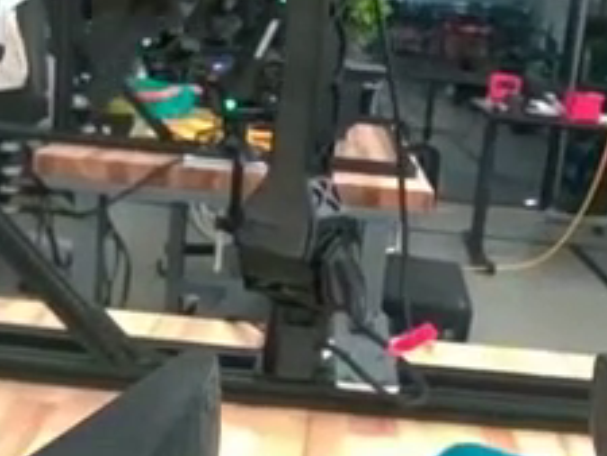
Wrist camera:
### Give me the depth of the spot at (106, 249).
It's roughly 1788 mm from the lens.

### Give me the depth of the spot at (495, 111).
It's roughly 3630 mm from the lens.

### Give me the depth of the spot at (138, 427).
It's roughly 82 mm from the lens.

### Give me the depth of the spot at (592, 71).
It's roughly 4159 mm from the lens.

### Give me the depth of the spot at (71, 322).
It's roughly 693 mm from the lens.

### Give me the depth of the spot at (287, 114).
It's roughly 642 mm from the lens.

